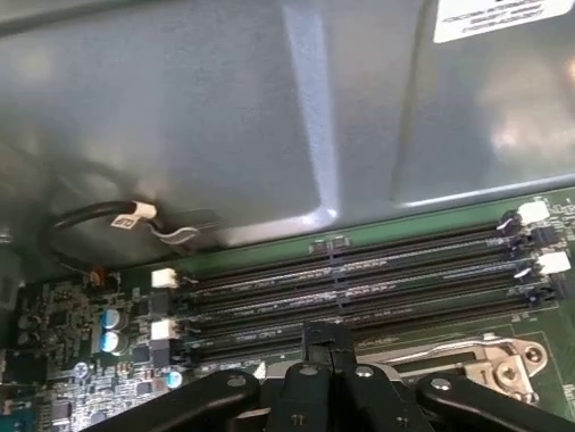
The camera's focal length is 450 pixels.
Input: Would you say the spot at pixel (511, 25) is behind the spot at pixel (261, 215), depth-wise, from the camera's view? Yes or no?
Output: no
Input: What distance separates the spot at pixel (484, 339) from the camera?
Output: about 166 millimeters
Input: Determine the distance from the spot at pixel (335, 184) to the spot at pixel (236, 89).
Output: about 61 millimeters
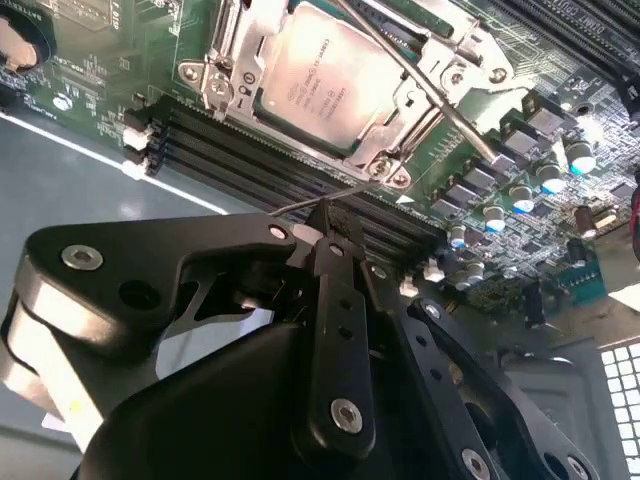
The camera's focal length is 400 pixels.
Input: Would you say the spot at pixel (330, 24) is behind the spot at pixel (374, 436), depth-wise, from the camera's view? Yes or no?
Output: yes
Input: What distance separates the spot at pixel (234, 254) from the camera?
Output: about 97 millimeters
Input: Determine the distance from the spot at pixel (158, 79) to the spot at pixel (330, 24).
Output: about 76 millimeters
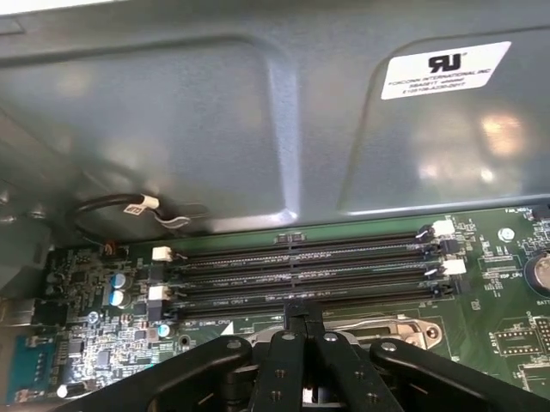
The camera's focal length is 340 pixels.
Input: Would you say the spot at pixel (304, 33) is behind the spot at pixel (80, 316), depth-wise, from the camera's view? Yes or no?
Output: no
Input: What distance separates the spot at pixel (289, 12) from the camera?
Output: about 71 millimeters
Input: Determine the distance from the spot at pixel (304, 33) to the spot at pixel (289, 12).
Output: about 7 millimeters
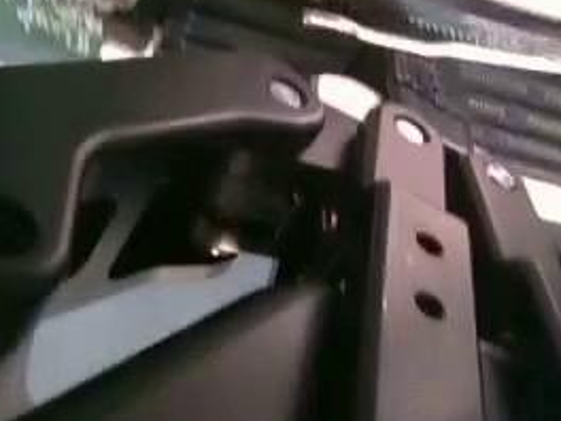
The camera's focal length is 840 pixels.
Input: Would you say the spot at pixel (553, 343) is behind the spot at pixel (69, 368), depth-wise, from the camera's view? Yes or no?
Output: no
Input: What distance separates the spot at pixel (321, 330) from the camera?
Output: about 84 millimeters
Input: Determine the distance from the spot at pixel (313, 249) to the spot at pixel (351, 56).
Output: about 56 millimeters
